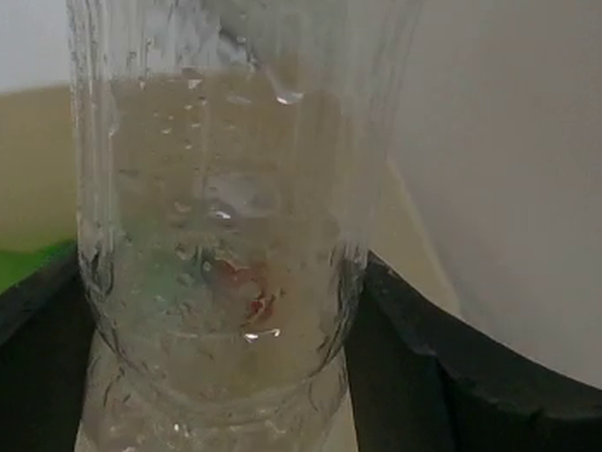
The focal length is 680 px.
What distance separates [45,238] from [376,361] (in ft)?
0.864

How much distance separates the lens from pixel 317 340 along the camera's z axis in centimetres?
14.7

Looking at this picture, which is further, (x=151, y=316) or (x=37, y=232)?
(x=37, y=232)

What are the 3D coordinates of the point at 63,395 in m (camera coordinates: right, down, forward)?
(-0.041, 0.029, 0.117)

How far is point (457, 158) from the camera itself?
0.464 meters

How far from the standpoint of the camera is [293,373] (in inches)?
5.88

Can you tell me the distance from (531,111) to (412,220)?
0.163m

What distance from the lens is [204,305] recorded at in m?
0.143

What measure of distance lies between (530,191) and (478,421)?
394mm

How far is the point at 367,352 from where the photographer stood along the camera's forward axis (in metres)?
0.117

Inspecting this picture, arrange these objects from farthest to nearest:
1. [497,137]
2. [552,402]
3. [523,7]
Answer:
[497,137] → [523,7] → [552,402]

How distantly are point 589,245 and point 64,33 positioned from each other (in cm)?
41.9

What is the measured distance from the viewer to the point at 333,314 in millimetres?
146

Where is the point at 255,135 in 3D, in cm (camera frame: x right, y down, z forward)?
(-1.0, -2.0, 15.1)

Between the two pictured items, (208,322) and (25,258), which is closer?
(208,322)

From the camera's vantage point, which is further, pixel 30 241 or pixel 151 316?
pixel 30 241

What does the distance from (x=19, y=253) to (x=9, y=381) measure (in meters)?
0.262

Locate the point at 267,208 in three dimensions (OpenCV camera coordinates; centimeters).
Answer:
(-0.8, -0.4, 14.8)

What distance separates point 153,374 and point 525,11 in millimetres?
302

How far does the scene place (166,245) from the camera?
140 millimetres

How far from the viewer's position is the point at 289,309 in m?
0.146

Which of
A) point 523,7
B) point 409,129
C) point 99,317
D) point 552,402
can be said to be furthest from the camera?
point 409,129

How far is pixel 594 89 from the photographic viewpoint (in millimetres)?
362
